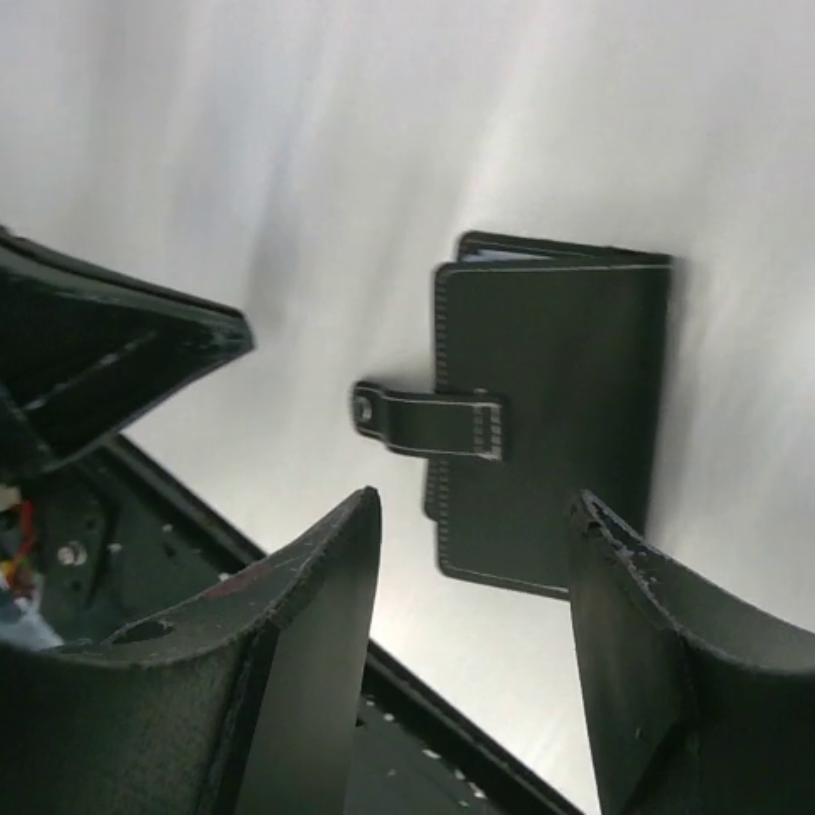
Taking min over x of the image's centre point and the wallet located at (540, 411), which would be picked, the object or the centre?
The centre
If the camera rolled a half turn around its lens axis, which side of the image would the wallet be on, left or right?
Left
